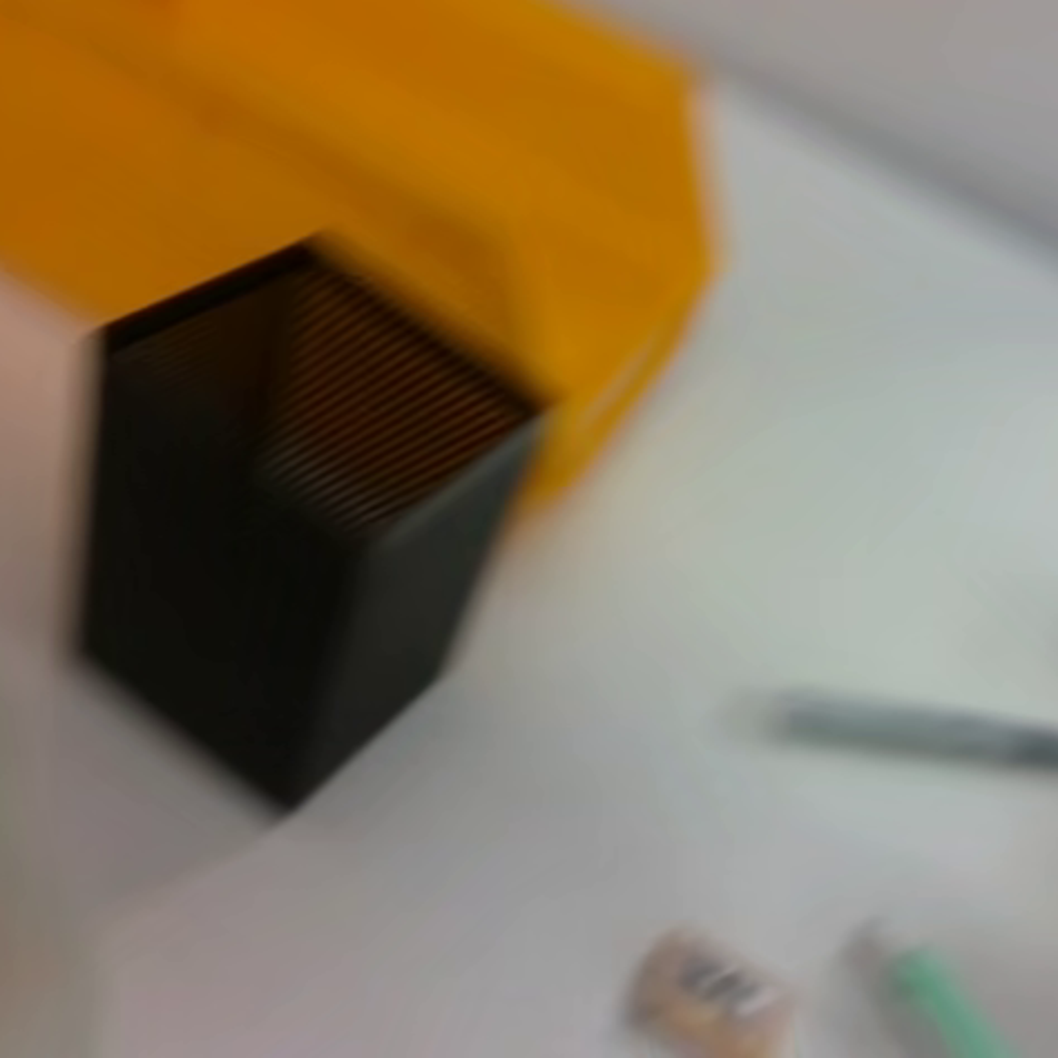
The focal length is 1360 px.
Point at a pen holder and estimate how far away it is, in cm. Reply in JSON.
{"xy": [293, 523], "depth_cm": 26.9}
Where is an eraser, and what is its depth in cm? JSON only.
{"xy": [710, 994], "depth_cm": 33.0}
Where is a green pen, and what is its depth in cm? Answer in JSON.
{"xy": [927, 1005], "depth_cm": 36.4}
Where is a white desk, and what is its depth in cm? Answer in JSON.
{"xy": [871, 498], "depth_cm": 51.7}
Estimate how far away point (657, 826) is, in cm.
37.5
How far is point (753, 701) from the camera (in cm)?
41.9
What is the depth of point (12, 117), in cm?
39.1
